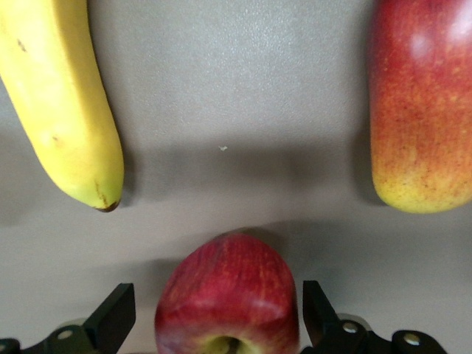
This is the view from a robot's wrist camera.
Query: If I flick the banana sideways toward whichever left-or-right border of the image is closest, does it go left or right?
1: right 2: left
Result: 2: left
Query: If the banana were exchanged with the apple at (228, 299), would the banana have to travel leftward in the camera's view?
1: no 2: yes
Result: 1: no
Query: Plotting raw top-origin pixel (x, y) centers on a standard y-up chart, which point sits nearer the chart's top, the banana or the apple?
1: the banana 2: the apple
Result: 2: the apple
